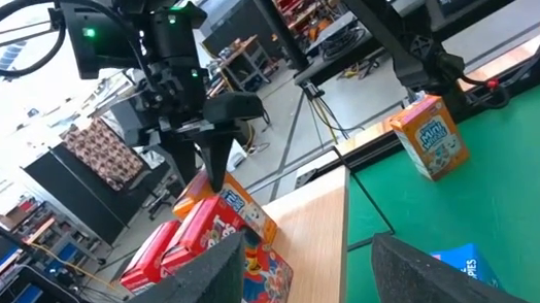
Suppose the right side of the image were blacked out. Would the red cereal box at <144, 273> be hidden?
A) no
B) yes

A

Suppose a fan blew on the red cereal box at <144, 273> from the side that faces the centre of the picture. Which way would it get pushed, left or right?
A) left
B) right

A

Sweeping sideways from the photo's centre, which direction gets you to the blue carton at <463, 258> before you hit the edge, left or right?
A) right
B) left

A

